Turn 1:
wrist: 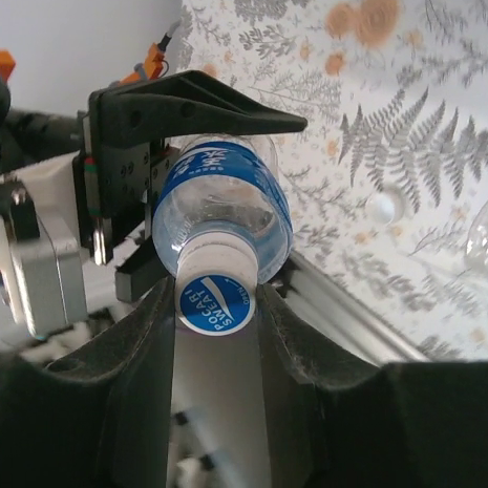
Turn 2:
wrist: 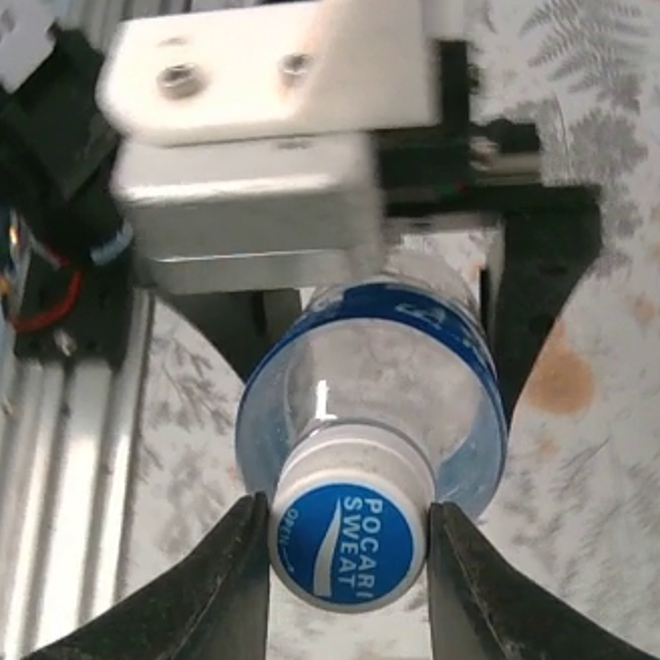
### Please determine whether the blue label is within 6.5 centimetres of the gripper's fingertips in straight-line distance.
yes

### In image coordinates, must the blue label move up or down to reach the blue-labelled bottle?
up

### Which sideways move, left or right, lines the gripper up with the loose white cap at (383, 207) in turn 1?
right

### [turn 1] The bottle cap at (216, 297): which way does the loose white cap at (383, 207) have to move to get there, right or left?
left

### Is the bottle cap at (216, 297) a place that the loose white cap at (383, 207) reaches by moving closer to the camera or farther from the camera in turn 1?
closer

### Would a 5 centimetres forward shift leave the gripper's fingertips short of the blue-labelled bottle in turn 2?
no

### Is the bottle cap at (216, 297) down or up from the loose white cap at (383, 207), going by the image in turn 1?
down

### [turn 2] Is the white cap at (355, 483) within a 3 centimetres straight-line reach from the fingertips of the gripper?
yes

